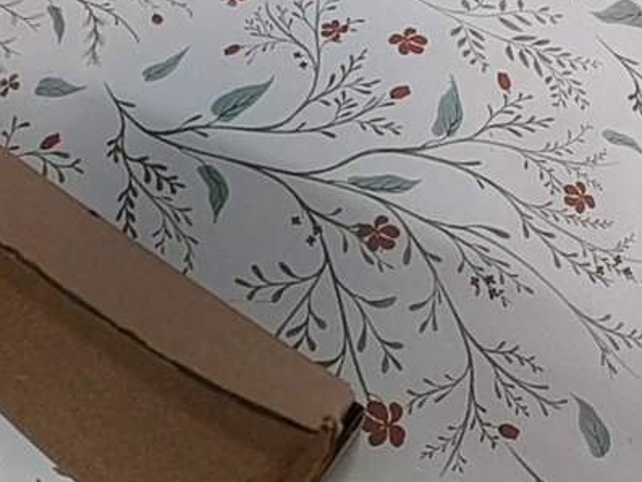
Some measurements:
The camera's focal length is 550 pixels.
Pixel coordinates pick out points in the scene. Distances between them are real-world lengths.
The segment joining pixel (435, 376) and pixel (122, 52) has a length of 8in.
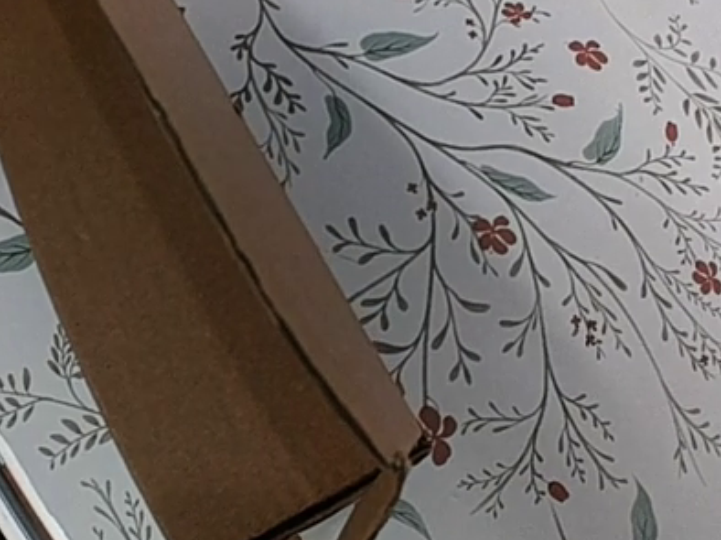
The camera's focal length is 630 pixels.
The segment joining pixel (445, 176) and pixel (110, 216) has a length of 5in.
